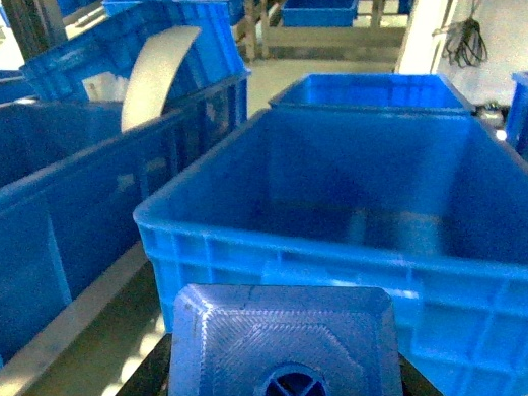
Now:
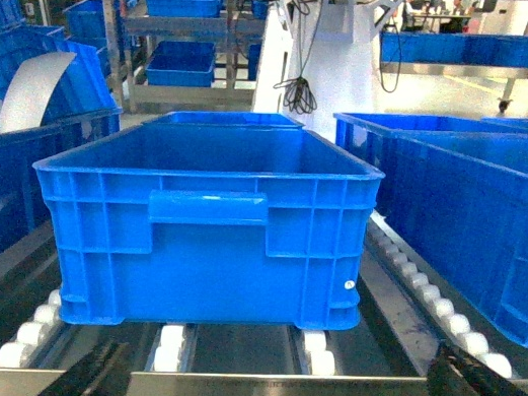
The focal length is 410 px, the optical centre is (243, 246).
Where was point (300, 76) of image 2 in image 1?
[469, 18]
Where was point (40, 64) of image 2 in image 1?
[163, 42]
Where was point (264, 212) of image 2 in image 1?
[416, 309]
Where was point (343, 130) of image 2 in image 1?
[524, 101]
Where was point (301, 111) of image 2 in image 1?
[464, 63]
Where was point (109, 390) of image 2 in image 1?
on the gripper
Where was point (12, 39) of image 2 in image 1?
[139, 13]
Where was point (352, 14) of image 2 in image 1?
out of view
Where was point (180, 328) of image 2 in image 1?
out of view
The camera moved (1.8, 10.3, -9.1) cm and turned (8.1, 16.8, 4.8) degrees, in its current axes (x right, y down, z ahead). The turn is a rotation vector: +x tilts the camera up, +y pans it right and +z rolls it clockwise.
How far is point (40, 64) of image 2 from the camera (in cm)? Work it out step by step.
Match in image 1: (163, 42)
Lens distortion: small
With the camera's turn undone = (163, 42) rotated by (-8.1, -16.8, -4.8) degrees = (20, 105)
Parallax in y = 105 - 64 = 41 px
Pixels from centre = 105 - 246 = -141 px
Depth = (focal length * move down - pixels from centre * move ahead) / parallax = (410 * 10.3 - (-141) * (-9.1)) / 41 = (4223 - 1283.1) / 41 = 2939.9 / 41 = 71.7 cm
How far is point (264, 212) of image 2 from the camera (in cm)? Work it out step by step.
Match in image 1: (416, 309)
Lens distortion: small
With the camera's turn undone = (416, 309) rotated by (-8.1, -16.8, -4.8) degrees = (296, 354)
Parallax in y = 354 - 212 = 142 px
Pixels from centre = 354 - 246 = 108 px
Depth = (focal length * move down - pixels from centre * move ahead) / parallax = (410 * 10.3 - 108 * (-9.1)) / 142 = (4223 - (-982.8)) / 142 = 5205.8 / 142 = 36.7 cm
